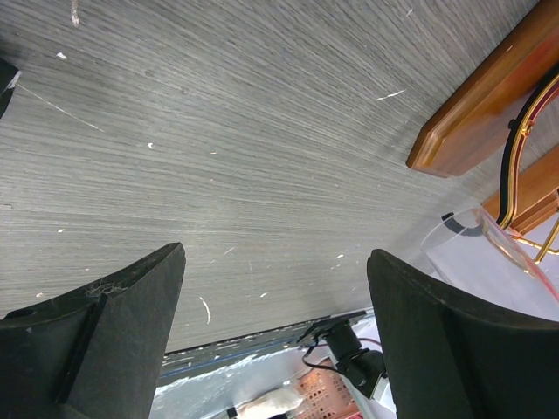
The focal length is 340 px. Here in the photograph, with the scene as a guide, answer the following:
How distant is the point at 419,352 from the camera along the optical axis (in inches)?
3.72

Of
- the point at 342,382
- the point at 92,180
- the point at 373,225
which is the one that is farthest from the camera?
the point at 342,382

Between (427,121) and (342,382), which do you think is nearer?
(427,121)

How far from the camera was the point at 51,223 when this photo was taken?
0.594ft

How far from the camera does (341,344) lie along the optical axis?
0.69 metres

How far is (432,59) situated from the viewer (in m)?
0.22

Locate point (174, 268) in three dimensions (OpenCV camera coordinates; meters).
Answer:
(-0.042, 0.023, 0.135)

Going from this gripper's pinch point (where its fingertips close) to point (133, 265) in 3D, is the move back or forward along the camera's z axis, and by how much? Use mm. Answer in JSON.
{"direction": "back", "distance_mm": 36}

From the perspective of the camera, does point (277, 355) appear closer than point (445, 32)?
No

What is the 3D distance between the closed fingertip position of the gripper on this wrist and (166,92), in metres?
0.09

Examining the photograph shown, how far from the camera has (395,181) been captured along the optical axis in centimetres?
33.8

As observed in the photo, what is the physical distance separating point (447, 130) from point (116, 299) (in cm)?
27.8

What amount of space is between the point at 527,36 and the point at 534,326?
0.26 metres

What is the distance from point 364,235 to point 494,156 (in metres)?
0.19

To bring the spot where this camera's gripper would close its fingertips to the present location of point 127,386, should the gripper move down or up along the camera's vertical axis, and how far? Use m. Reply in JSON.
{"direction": "down", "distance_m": 0.032}

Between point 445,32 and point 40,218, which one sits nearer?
point 40,218

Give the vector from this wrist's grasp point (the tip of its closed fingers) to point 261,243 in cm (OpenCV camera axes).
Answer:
(-1.4, 1.3, 15.9)

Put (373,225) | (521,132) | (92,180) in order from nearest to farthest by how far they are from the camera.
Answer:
1. (92,180)
2. (521,132)
3. (373,225)

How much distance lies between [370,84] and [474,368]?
0.606ft

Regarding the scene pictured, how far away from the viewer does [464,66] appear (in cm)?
24.6

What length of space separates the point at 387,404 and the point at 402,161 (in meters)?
0.51

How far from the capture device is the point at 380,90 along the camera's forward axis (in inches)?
8.79

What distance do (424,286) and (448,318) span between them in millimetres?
19

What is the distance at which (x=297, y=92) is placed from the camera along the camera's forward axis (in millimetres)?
192

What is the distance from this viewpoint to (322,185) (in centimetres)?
28.0

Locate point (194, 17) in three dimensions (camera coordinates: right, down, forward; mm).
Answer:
(-34, -78, 136)

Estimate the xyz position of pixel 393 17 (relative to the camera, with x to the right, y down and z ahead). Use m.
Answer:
(0.061, -0.104, 0.182)
